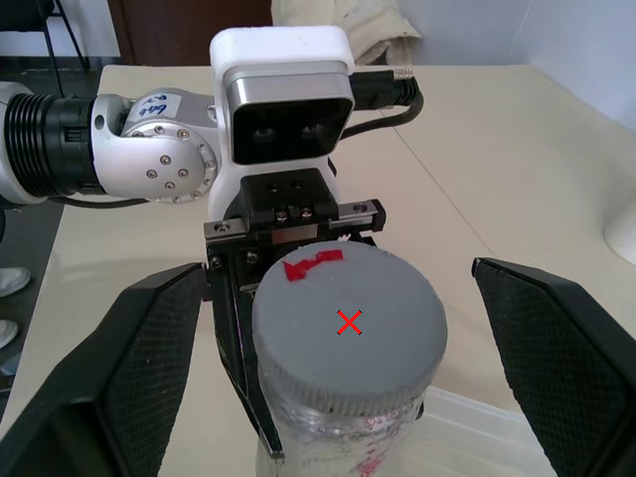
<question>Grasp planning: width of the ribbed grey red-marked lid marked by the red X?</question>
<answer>4.3 cm</answer>
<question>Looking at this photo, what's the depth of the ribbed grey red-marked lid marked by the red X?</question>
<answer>8.8 cm</answer>
